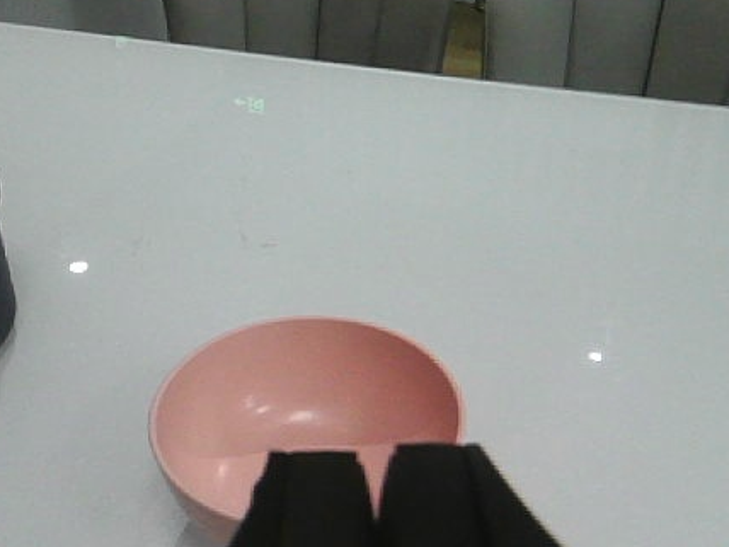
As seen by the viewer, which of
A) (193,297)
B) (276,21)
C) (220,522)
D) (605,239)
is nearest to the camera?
(220,522)

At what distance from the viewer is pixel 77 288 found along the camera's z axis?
1.747 feet

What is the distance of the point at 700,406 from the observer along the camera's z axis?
45.0 centimetres

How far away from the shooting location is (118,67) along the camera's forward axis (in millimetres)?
890

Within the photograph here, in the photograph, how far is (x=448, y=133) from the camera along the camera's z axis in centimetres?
75.5

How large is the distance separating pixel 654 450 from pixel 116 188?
437 millimetres

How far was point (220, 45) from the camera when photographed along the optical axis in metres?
1.37

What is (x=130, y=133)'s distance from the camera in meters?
0.74

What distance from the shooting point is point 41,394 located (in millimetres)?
446

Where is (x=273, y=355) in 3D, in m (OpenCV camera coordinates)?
(-0.044, 0.039, 0.403)

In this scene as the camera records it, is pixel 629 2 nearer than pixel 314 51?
Yes

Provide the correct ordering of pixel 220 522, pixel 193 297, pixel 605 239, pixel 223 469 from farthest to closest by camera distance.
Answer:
pixel 605 239, pixel 193 297, pixel 223 469, pixel 220 522

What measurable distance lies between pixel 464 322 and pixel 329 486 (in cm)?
41.4

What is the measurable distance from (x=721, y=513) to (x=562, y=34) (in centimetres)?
94.3

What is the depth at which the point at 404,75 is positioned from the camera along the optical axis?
88.3cm

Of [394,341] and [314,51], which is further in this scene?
[314,51]

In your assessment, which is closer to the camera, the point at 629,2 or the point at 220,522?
the point at 220,522

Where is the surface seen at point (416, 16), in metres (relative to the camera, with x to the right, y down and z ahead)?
(0.076, -0.379, 1.243)

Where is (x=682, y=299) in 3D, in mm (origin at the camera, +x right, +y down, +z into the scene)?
(201, 16, 536)

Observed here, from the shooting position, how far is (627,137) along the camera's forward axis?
0.75m

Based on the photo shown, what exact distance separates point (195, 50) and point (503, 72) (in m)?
0.46

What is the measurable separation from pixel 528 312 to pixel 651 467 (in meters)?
0.14

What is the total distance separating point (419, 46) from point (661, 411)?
0.90 meters
